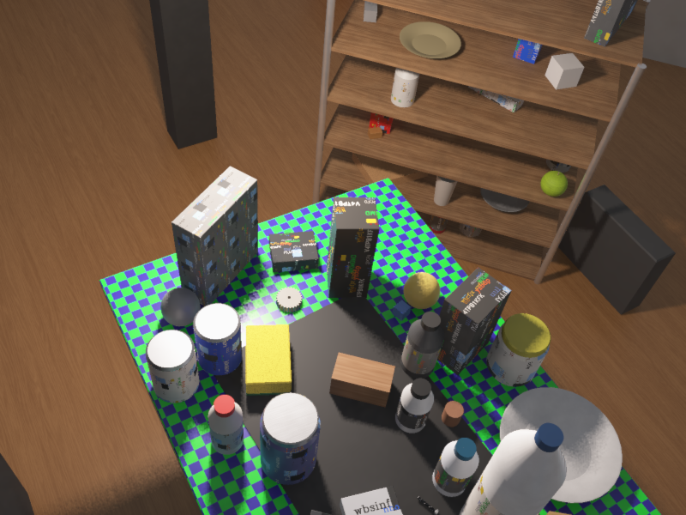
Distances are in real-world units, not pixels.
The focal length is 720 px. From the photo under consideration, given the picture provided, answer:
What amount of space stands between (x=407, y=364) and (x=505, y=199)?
3.865 feet

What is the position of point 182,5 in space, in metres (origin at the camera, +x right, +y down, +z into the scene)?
(-0.473, -0.741, 2.128)

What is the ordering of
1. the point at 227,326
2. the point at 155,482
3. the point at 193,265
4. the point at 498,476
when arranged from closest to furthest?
the point at 498,476 → the point at 227,326 → the point at 193,265 → the point at 155,482

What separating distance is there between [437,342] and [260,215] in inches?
51.54

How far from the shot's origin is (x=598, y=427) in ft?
3.899

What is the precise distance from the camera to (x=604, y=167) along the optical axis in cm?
265.7

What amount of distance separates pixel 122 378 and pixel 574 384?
4.144 ft

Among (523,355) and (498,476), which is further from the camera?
(523,355)

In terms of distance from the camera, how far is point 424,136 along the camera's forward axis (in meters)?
2.179

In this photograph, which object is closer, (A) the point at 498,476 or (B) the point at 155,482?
(A) the point at 498,476

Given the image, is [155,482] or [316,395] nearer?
[316,395]

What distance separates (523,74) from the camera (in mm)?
1870

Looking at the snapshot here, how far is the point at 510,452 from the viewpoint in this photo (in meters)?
0.886

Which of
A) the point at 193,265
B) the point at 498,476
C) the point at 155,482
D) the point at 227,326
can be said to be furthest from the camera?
the point at 155,482

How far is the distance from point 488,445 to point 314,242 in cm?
48.2

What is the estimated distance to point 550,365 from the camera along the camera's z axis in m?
2.100

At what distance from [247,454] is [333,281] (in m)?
0.336

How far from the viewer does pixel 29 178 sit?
2386 mm

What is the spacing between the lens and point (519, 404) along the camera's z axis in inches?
47.20

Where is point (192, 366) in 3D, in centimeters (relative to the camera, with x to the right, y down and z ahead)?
(-23.3, 16.8, 111.9)

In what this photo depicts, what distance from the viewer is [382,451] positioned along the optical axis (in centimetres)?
114.4

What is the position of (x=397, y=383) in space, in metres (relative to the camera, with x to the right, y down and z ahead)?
(0.092, 0.212, 1.223)

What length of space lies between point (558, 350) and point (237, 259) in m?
1.198
